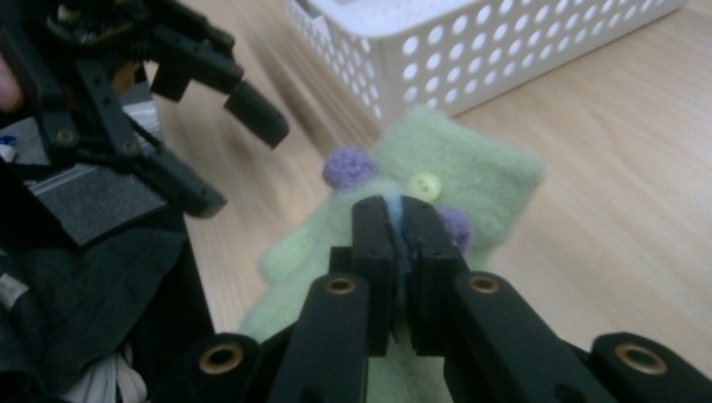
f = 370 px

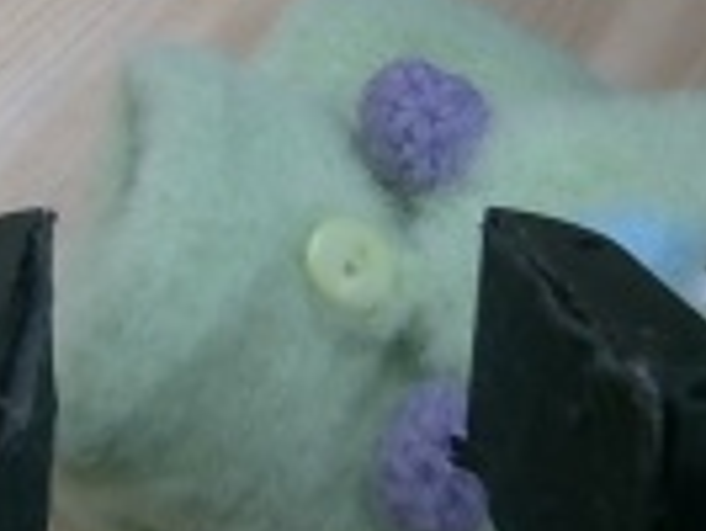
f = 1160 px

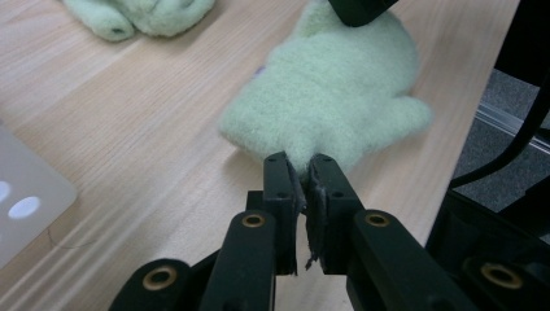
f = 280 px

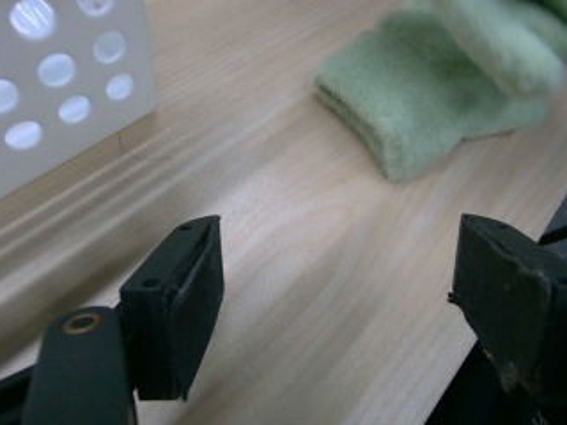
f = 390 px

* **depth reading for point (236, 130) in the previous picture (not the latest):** 4.3 inches
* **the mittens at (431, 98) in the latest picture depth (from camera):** 5.8 inches
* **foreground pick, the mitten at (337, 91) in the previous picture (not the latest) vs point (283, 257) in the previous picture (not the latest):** Point (283, 257) in the previous picture (not the latest)
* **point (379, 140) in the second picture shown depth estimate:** 5.5 inches
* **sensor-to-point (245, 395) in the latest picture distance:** 4.3 inches
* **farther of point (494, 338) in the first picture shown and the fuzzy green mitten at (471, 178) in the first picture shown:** The fuzzy green mitten at (471, 178) in the first picture shown
